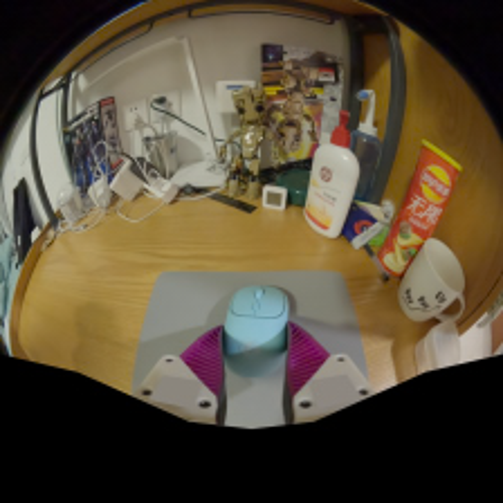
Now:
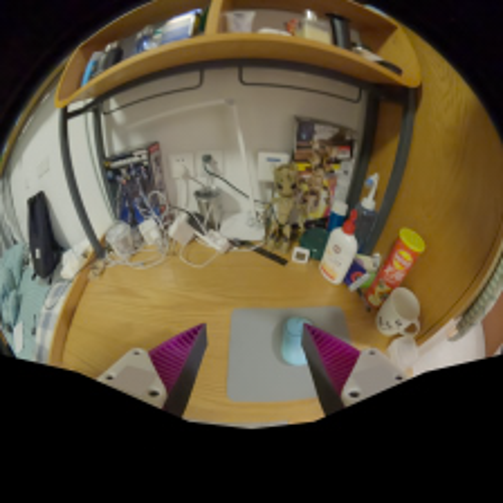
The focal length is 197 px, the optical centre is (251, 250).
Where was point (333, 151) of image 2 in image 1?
[312, 73]
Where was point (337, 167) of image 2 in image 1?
[320, 91]
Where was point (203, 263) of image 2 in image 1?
[142, 217]
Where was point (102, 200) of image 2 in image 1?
[65, 171]
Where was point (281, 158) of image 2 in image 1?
[245, 84]
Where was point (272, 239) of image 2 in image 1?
[235, 179]
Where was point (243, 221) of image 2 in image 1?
[204, 167]
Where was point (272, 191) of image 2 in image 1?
[241, 130]
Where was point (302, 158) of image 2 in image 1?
[271, 80]
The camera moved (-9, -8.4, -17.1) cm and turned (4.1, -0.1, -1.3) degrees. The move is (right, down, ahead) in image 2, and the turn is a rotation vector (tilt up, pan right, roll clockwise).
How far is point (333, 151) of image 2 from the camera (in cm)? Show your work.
In image 1: (312, 73)
Lens distortion: too large to triangulate
Estimated depth ≈ 47.1 cm
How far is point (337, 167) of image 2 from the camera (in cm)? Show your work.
In image 1: (320, 91)
Lens distortion: too large to triangulate
Estimated depth ≈ 50.3 cm
